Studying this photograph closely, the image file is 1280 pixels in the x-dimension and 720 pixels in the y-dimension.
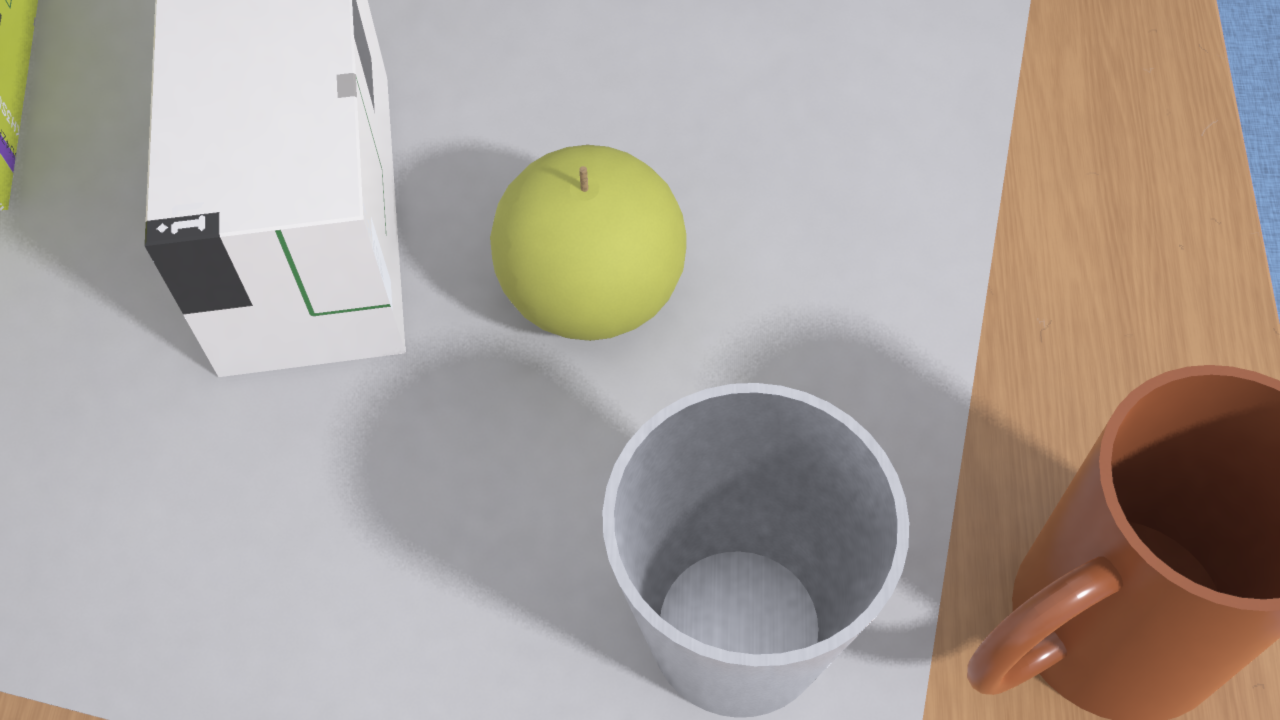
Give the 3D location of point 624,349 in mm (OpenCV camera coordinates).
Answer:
(-5, -4, 489)

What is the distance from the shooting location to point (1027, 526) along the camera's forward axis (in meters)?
0.454

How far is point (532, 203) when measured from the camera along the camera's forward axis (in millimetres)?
450

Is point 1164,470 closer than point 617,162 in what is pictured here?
Yes

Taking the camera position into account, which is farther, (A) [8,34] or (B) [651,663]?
(A) [8,34]

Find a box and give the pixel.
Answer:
[274,181]

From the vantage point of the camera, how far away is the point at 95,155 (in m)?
0.536

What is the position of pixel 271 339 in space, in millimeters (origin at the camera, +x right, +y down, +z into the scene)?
(-125, -7, 469)

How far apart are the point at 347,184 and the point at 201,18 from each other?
89mm

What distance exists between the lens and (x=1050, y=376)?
0.482m

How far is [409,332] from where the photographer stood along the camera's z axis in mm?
494

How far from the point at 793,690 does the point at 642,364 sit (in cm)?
13.9

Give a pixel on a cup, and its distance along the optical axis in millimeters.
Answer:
(753,541), 440 millimeters

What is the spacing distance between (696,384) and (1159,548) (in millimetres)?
161

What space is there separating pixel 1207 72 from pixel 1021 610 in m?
0.294

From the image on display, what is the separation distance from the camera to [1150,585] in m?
0.346

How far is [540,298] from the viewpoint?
45.2cm

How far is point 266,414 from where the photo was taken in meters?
0.478

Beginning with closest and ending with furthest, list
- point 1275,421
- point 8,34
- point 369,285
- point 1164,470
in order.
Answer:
point 1275,421
point 1164,470
point 369,285
point 8,34
